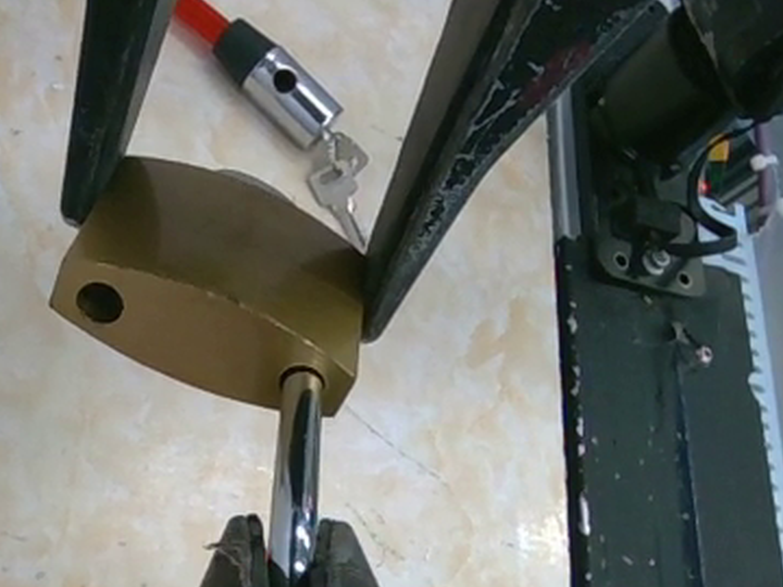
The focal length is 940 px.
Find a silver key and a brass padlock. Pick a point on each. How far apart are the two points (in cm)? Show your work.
Silver key: pixel (340, 161), depth ≈ 41.5 cm
Brass padlock: pixel (207, 281), depth ≈ 14.1 cm
Offset in the image plane ≈ 10.0 cm
Depth offset = 41.5 - 14.1 = 27.4 cm
Total distance = sqrt(offset in the image plane^2 + depth offset^2) = sqrt(10.0^2 + 27.4^2) = 29.2 cm
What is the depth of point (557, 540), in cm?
41.1
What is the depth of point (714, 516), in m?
0.45
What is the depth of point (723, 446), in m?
0.46
